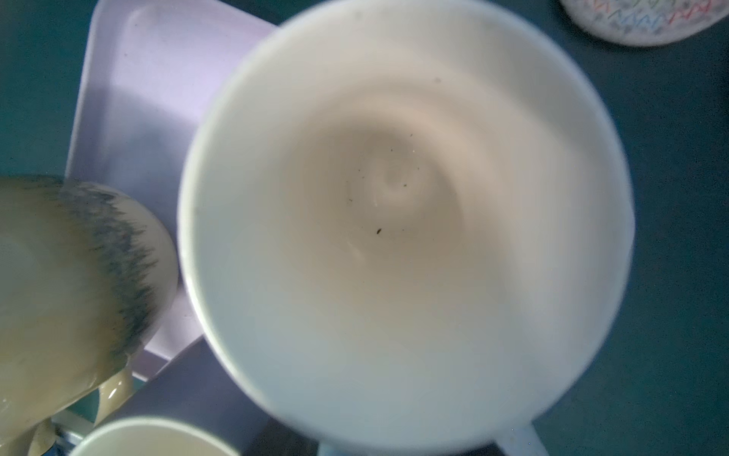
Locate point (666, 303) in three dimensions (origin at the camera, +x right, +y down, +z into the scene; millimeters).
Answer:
(173, 51, 147)

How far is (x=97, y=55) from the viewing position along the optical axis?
143 mm

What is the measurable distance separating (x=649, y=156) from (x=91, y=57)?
0.31m

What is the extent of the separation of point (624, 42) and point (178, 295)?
11.47 inches

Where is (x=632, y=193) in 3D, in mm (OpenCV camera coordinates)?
(147, -8, 141)

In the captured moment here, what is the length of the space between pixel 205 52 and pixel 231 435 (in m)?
0.17

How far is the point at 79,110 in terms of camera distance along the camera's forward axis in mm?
148

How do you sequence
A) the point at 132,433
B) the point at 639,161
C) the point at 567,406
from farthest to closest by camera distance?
the point at 567,406 → the point at 639,161 → the point at 132,433

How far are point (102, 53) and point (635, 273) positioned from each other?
32.6 cm

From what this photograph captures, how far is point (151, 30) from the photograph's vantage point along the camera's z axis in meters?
0.15

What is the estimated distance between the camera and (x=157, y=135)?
0.514 feet

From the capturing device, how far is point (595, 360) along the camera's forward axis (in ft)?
0.51

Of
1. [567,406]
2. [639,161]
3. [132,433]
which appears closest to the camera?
[132,433]

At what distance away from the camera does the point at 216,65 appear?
0.15m

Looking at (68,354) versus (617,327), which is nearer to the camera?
(68,354)

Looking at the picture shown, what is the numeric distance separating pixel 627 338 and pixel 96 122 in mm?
340

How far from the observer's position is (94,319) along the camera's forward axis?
0.10 metres

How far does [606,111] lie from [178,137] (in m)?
0.24

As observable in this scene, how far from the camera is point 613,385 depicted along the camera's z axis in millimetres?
157

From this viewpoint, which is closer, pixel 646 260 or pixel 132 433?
pixel 132 433

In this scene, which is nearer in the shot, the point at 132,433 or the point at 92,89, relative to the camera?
the point at 132,433

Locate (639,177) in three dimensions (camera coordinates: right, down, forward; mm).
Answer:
(149, -16, 139)

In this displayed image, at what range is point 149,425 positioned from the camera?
8.0 centimetres
